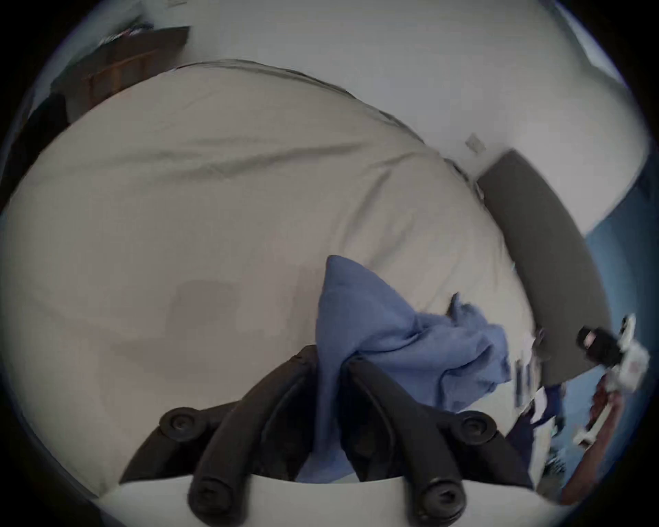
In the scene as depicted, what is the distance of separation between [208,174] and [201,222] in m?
0.072

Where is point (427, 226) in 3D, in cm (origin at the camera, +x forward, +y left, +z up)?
(36.0, -19.9, 7.6)

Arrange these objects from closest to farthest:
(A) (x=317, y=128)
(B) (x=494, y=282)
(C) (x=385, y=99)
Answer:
(A) (x=317, y=128) → (B) (x=494, y=282) → (C) (x=385, y=99)

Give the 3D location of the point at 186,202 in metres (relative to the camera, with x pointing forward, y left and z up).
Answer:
(0.157, 0.146, 0.063)

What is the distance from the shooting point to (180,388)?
96 mm

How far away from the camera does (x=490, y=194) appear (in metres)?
1.050

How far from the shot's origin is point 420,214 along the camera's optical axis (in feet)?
1.214

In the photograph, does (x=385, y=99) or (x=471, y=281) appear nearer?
(x=471, y=281)

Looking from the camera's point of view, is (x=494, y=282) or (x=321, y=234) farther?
(x=494, y=282)

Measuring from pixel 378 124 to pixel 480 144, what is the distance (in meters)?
0.978

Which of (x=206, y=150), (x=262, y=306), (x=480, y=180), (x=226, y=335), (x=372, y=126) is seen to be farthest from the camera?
(x=480, y=180)

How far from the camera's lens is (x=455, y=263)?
0.354 metres

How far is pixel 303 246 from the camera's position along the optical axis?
200 mm

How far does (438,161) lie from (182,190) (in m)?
1.122

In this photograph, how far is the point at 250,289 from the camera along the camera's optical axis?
0.518 feet

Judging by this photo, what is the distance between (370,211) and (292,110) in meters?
0.327

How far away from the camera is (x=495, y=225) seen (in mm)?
942

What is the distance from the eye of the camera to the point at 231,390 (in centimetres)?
11.7

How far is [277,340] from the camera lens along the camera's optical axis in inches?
5.94

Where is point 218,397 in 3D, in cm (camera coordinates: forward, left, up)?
(11.0, 8.5, -10.2)

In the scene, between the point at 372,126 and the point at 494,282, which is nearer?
the point at 494,282

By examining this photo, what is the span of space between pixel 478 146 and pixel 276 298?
162.2 centimetres

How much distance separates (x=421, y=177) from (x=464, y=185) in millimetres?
721
